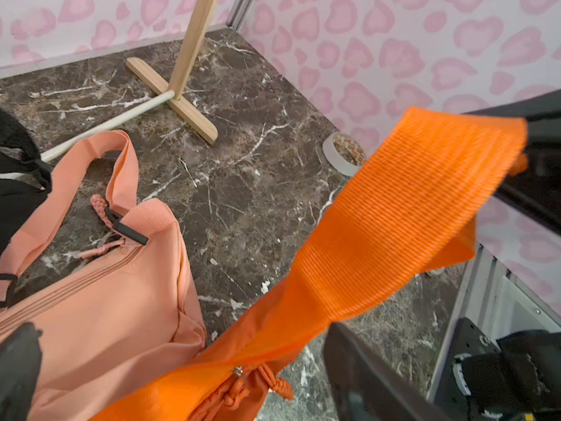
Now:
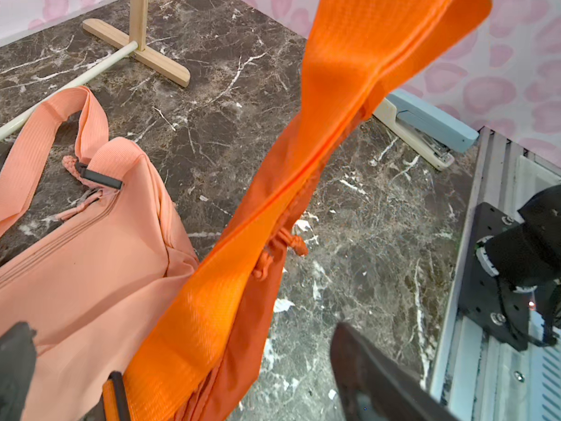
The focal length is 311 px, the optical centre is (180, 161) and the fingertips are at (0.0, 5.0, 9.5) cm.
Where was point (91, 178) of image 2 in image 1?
[121, 231]
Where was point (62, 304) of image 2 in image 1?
[74, 347]
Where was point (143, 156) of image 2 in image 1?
[174, 222]
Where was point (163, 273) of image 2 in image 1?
[170, 337]
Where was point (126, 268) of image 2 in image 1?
[137, 323]
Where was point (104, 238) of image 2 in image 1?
[120, 287]
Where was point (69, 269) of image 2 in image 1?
[84, 313]
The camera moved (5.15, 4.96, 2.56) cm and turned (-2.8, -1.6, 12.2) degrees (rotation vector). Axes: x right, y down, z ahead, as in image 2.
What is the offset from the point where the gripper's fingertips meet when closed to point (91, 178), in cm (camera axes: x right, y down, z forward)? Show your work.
Same point in image 1: (121, 231)
Lens distortion: small
Without the rotation = (121, 231) rotated by (2.8, 1.6, -12.2) degrees = (145, 225)
Parallax in x = 145 - 91 = 54 px
Pixels from centre = 145 - 180 = -35 px
Depth = (focal length * move right - pixels from centre * move ahead) / parallax = (311 * 5.15 - (-35) * 2.56) / 54 = (1601.65 - (-89.6)) / 54 = 1691.25 / 54 = 31.3 cm
Right of the camera = (x - centre x) * depth / focal length = (91 - 180) * 31.3 / 311 = -9.0 cm
Down from the camera = (y - centre y) * depth / focal length = (178 - 161) * 31.3 / 311 = 1.7 cm
Offset = (right, down, depth) - fingertips = (-9.0, 1.7, 31.3) - (0.0, 5.0, 9.5) = (-9.0, -3.3, 21.8) cm
Would closing now pinch that exact spot? no
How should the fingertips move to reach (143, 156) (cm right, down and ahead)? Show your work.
Same point in image 1: (174, 222)
Lens distortion: small
Without the rotation = (174, 222) rotated by (2.8, 1.6, -12.2) degrees = (194, 205)
Parallax in x = 194 - 143 = 51 px
Pixels from centre = 194 - 180 = 14 px
Depth = (focal length * move right - pixels from centre * move ahead) / parallax = (311 * 5.15 - 14 * 2.56) / 51 = (1601.65 - 35.84) / 51 = 1565.81 / 51 = 30.7 cm
Right of the camera = (x - centre x) * depth / focal length = (143 - 180) * 30.7 / 311 = -3.7 cm
Down from the camera = (y - centre y) * depth / focal length = (156 - 161) * 30.7 / 311 = -0.5 cm
Offset = (right, down, depth) - fingertips = (-3.7, -0.5, 30.7) - (0.0, 5.0, 9.5) = (-3.7, -5.5, 21.2) cm
Would closing now pinch that exact spot? no
